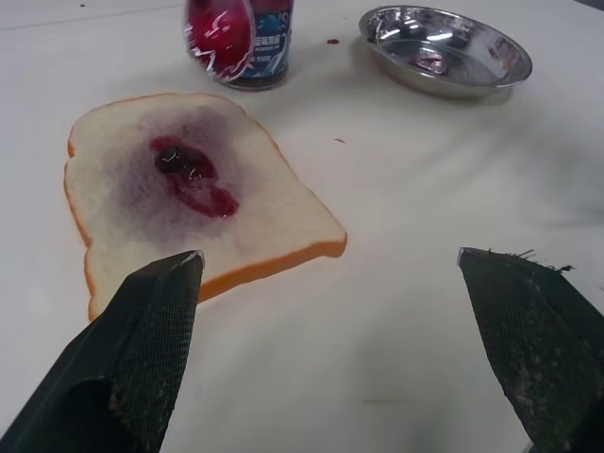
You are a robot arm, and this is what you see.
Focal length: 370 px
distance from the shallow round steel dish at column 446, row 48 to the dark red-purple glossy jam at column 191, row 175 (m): 0.288
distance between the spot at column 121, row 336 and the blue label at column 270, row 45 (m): 0.229
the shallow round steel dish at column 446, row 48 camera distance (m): 0.345
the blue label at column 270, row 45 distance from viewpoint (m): 0.242
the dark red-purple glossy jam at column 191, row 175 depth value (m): 0.183
